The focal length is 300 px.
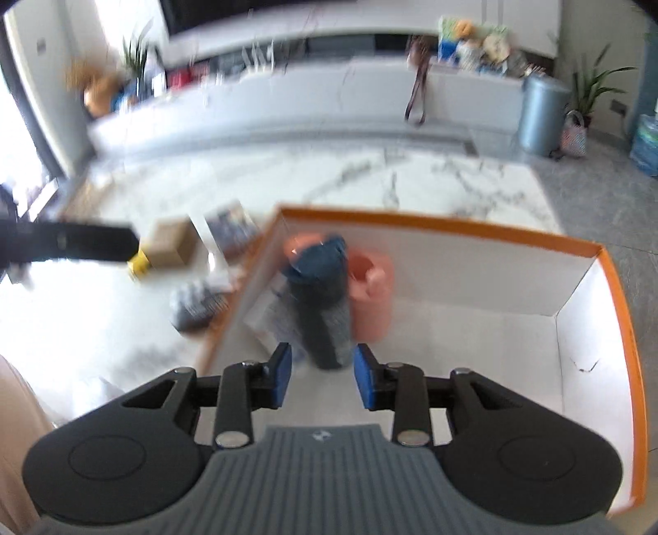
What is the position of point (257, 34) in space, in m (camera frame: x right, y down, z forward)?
(-0.404, -1.477, 1.415)

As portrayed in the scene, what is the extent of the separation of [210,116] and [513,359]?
2009mm

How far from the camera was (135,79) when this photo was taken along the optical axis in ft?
5.263

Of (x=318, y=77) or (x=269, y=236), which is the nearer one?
(x=269, y=236)

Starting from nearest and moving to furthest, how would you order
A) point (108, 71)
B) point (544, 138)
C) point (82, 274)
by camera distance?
point (82, 274) → point (544, 138) → point (108, 71)

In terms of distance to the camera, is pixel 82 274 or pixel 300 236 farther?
pixel 82 274

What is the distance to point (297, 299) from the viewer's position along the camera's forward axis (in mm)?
193

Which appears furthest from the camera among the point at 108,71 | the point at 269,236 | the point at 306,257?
the point at 108,71

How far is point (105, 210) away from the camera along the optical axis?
538mm

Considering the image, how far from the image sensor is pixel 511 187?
1.377 ft

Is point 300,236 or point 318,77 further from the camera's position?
point 318,77

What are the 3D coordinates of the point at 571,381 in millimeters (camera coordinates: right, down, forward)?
(233, 98, 208)

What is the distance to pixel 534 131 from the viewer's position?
1145 mm

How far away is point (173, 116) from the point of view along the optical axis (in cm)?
169.2

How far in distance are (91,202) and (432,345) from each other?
2.457ft

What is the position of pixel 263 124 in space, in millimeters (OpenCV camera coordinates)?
(-362, -918, 1668)

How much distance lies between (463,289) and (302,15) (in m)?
1.845

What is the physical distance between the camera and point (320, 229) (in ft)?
0.854

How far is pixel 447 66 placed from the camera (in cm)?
128.0

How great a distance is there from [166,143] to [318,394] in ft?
7.009

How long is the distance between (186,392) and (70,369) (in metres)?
0.389

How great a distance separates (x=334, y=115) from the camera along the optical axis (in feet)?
5.137

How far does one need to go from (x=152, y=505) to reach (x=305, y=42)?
2.028 metres
